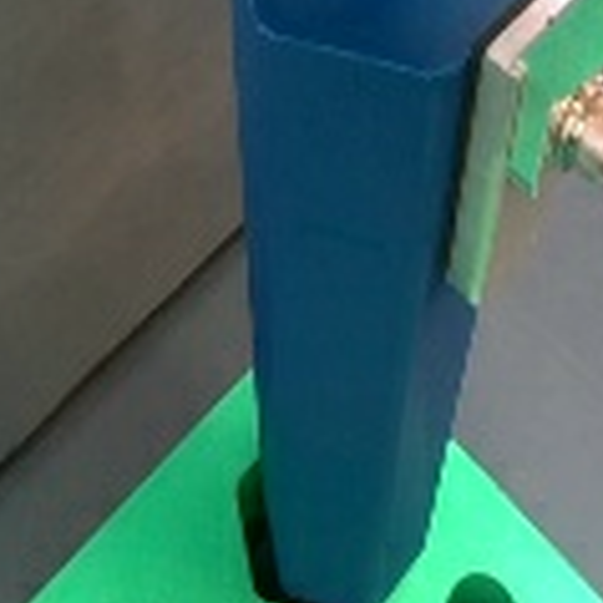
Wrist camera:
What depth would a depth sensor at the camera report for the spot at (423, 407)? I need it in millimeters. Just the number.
159
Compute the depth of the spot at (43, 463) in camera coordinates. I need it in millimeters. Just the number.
297
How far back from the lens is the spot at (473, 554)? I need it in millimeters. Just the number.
233
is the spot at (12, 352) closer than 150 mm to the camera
nope
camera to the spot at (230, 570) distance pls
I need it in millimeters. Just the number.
229
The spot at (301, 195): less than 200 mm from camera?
yep
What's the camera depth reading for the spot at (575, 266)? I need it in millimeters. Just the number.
349
